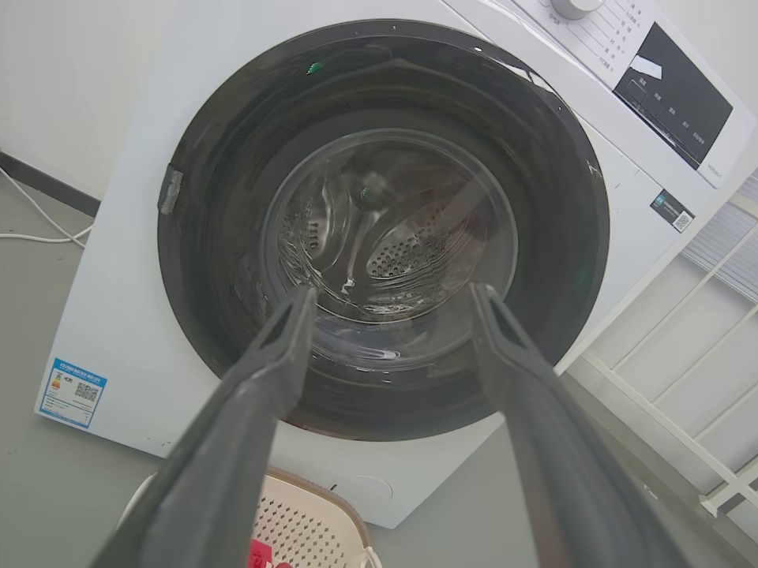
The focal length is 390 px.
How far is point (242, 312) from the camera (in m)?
0.459
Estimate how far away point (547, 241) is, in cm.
43.8
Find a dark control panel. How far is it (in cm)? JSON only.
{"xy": [673, 102], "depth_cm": 42.4}
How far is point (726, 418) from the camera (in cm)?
160.9
